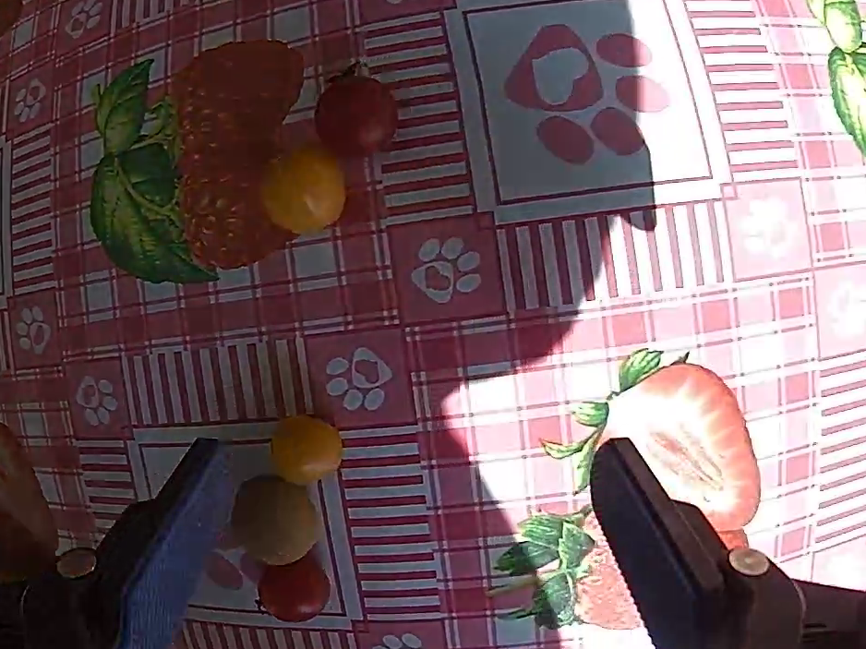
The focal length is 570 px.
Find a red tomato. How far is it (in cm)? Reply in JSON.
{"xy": [294, 592], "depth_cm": 14.9}
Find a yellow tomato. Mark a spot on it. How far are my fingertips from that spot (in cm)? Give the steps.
Where the fingertips would meet: pixel (415, 455), depth: about 12.9 cm
Yellow tomato: pixel (304, 442), depth: about 15.0 cm
Ahead = object depth - fingertip depth = 15.0 - 12.9 = 2.1 cm
Right of the fingertips: about -3.0 cm
Down from the fingertips: about 0.3 cm
Distance = sqrt(ahead^2 + right^2 + down^2) = sqrt(2.1^2 + (-3.0)^2 + 0.3^2) = 3.7 cm
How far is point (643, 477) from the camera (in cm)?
8.7
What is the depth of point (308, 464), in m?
0.148
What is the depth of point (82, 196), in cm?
17.7
